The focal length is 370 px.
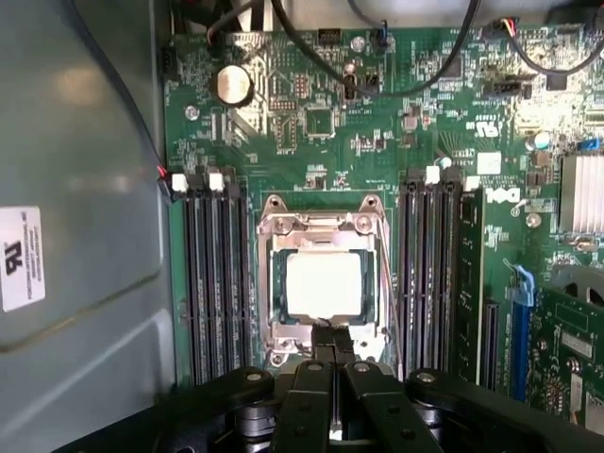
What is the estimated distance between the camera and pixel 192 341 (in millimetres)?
223

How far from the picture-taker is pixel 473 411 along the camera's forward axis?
0.287 feet

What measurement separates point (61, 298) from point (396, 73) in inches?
7.63

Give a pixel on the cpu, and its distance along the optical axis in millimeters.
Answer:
(324,285), 212 millimeters

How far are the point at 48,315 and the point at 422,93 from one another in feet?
0.669

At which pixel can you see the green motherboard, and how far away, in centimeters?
[303, 105], 21.1 centimeters

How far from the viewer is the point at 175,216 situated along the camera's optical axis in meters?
0.216

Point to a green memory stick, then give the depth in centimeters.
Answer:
(469,273), 19.6 centimeters

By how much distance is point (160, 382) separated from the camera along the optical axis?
0.219 meters

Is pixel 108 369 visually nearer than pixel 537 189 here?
Yes

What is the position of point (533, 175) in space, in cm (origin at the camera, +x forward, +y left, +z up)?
(20.9, -13.2, 3.2)

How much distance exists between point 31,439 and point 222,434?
0.071 metres

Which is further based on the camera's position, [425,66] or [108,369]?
[425,66]

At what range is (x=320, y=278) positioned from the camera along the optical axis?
21.2 cm

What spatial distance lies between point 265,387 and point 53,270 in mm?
84

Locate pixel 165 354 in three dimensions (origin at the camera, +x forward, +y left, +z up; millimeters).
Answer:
(223, 82, -75)

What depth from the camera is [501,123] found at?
20.8cm

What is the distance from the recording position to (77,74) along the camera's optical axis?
13.8 centimetres

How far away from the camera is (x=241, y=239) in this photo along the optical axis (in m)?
0.216

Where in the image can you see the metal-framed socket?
(320,218)
